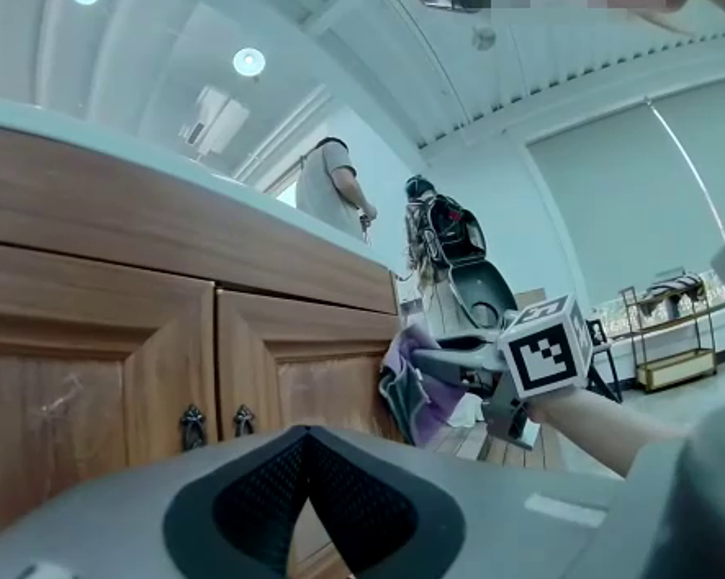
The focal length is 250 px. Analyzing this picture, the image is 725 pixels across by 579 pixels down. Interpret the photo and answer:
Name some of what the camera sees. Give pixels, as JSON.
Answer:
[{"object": "cabinet", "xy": [31, 370]}]

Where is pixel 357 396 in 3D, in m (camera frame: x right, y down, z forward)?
(-0.002, 0.115, 0.255)

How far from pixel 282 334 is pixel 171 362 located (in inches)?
3.44

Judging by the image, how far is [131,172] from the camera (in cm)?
10.8

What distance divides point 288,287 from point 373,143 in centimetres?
396.0

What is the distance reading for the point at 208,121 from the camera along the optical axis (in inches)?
161.00

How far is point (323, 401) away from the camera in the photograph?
0.211 metres

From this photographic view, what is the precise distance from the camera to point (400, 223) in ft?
10.252

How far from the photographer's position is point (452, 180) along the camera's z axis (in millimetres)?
2790

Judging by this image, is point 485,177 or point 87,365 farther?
point 485,177

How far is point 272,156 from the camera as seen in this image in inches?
198.08

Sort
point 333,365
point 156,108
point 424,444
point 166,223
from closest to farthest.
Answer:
point 166,223, point 333,365, point 424,444, point 156,108

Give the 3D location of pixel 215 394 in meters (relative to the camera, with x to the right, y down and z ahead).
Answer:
(-0.088, 0.065, 0.125)

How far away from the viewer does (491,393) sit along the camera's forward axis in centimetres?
25.7

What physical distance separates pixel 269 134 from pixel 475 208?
4722 millimetres

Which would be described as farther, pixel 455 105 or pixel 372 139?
pixel 372 139

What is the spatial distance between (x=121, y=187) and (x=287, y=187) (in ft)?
19.095

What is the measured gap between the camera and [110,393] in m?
0.079
